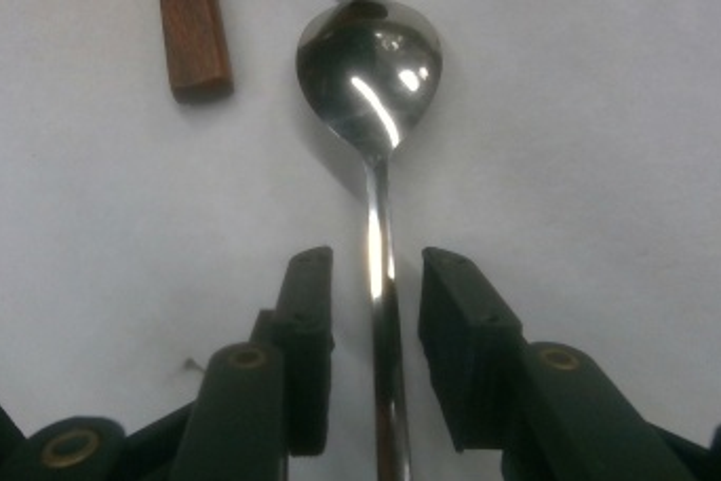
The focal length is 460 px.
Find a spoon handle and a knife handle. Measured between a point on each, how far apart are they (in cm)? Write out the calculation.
Spoon handle: at (395, 458), depth ≈ 8.9 cm
Knife handle: at (199, 68), depth ≈ 11.8 cm
Difference in the image plane ≈ 9.9 cm
Depth difference = 11.8 - 8.9 = 2.9 cm
Total distance = sqrt(difference in the image plane^2 + depth difference^2) = sqrt(9.9^2 + 2.9^2) = 10.3 cm
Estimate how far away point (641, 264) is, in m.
0.115
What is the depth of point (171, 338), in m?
0.120
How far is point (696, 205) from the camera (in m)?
0.115
